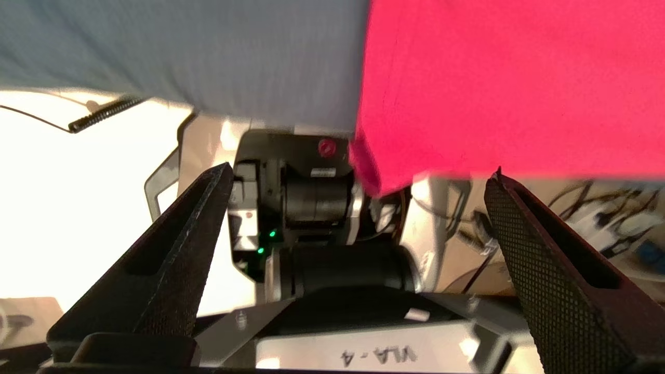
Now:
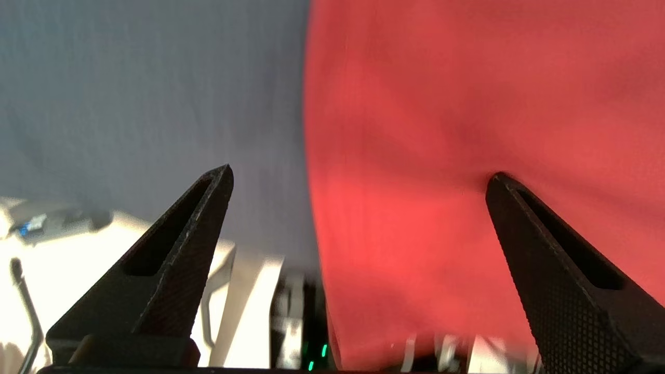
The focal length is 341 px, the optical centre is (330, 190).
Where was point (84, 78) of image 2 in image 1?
out of view
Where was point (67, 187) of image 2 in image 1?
[69, 22]
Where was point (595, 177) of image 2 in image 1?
[582, 17]
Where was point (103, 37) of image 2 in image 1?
out of view
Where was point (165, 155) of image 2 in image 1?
out of view
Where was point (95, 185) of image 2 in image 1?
[110, 20]
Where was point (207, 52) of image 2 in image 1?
out of view
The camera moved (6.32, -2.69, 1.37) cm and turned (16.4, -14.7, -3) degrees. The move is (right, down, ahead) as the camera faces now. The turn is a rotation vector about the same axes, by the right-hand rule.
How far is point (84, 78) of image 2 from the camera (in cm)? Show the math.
In image 1: out of view, so can't triangulate
Depth by eye ~ 13.2 cm
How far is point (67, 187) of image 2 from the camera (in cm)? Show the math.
In image 1: (69, 22)
Lens distortion: small
With the camera's turn undone = (69, 22) rotated by (-16.4, 14.7, 3) degrees = (207, 136)
Shift in x = 207 - 67 = 140 px
Pixels from centre = 207 - 330 = -123 px
Depth = (focal length * move right - pixels from centre * move ahead) / shift = (341 * 6.32 - (-123) * 1.37) / 140 = (2155.12 - (-168.51)) / 140 = 2323.63 / 140 = 16.6 cm
